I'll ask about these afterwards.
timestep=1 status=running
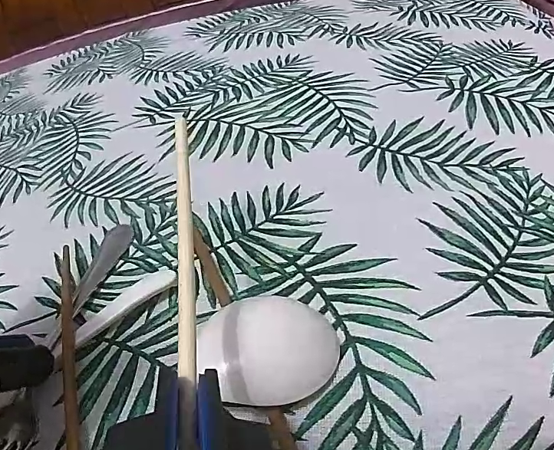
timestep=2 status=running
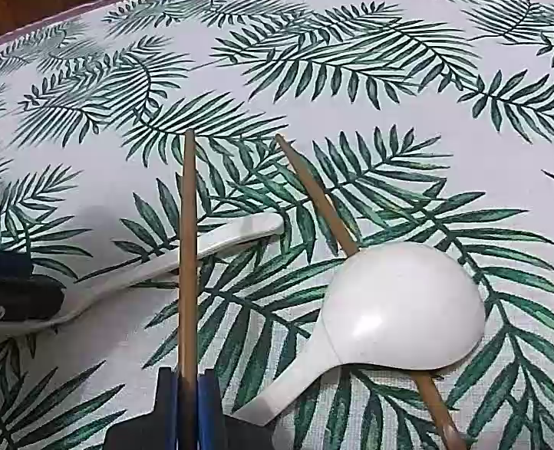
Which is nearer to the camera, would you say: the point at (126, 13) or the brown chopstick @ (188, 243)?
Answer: The brown chopstick @ (188, 243)
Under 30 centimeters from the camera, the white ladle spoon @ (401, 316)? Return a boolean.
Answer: True
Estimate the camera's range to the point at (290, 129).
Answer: ~25.9 centimeters
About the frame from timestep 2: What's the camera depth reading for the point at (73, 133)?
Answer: ~31.6 centimeters
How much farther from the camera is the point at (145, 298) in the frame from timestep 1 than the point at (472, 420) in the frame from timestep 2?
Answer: 8.8 centimeters
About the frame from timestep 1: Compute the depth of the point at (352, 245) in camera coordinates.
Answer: ~23.1 centimeters
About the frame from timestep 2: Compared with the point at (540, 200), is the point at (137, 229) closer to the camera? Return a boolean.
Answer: False
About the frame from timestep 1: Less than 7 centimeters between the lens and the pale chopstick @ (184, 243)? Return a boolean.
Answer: False
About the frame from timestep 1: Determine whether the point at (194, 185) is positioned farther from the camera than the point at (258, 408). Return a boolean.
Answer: True
